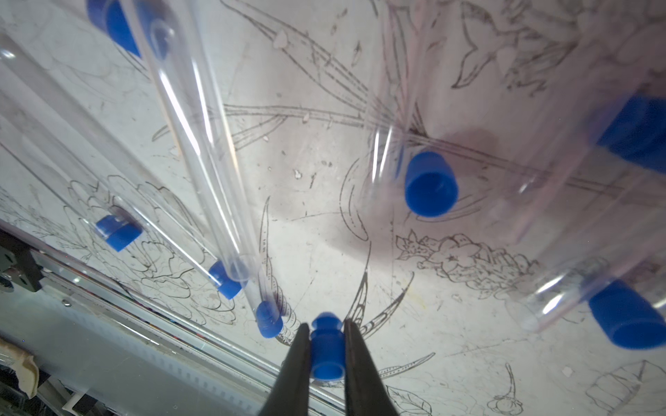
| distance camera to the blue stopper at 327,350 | 8.2 centimeters. |
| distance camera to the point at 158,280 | 18.5 centimeters. |
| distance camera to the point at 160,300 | 20.3 centimeters. |
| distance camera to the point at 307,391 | 7.4 centimeters. |
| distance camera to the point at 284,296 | 15.1 centimeters. |
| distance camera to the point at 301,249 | 12.6 centimeters. |
